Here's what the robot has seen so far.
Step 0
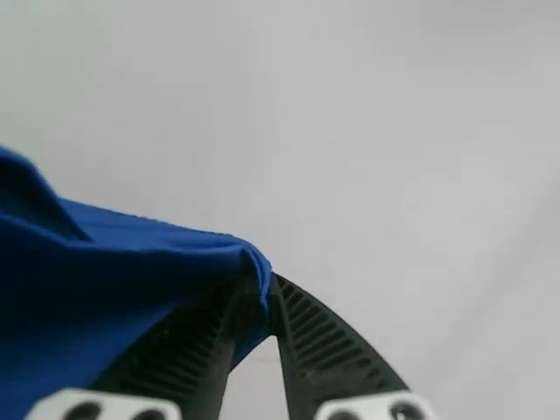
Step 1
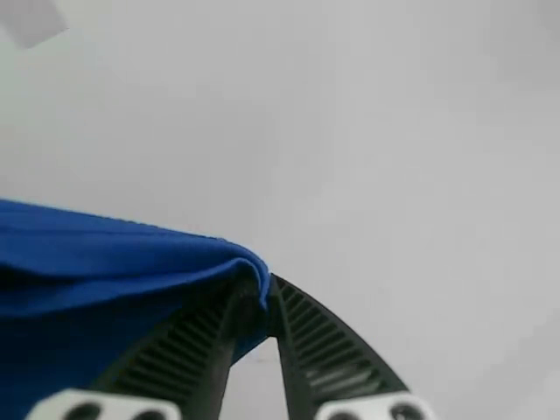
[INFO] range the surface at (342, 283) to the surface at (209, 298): 0.290 meters
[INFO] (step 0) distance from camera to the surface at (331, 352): 0.094 meters
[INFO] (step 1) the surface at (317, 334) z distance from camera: 0.099 meters
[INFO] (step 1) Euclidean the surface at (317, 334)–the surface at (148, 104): 0.380 meters
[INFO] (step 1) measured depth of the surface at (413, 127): 0.396 meters
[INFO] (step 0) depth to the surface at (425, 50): 0.412 meters
